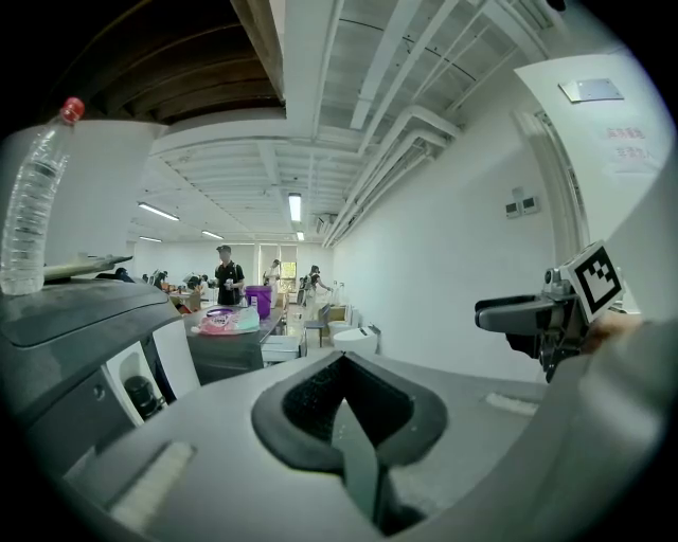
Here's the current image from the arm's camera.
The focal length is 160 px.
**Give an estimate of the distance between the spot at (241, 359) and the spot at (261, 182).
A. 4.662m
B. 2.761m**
B

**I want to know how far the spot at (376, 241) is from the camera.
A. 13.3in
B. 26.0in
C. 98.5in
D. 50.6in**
C

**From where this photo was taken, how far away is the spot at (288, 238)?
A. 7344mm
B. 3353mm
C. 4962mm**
C

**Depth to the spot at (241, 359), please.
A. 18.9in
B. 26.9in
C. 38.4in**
A

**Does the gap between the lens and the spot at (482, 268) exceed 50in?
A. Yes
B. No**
B

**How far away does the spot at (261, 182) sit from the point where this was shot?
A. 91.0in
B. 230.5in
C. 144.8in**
A

